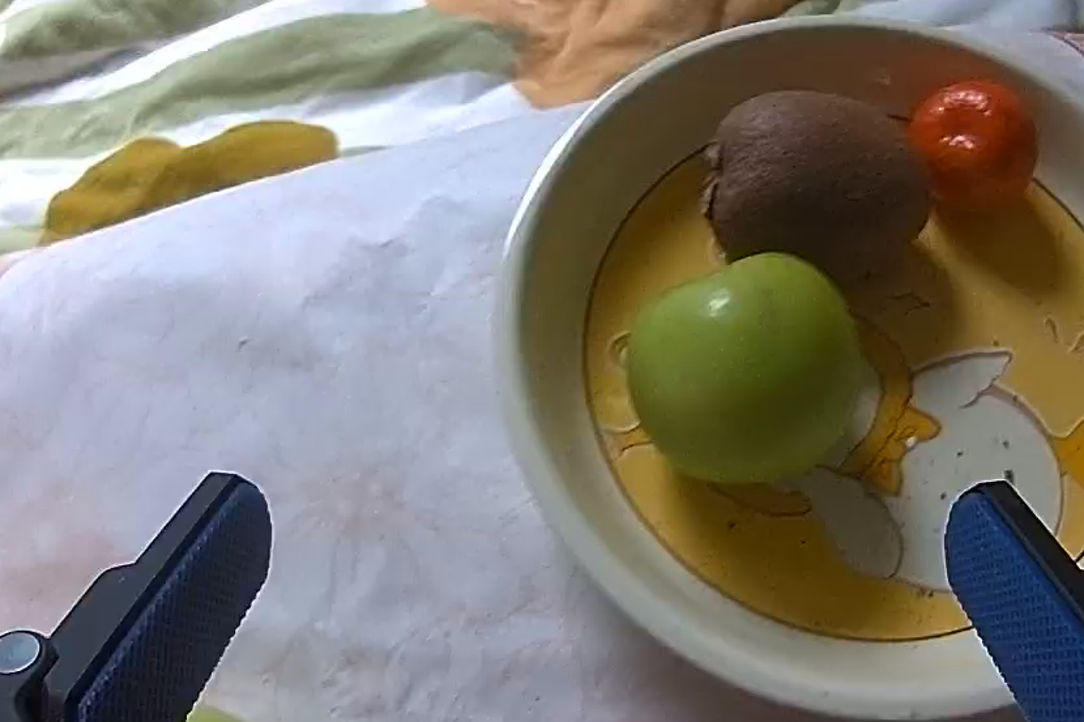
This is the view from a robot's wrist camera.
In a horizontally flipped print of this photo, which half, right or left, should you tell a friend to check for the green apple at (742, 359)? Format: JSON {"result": "left"}
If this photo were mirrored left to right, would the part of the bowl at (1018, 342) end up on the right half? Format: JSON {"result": "no"}
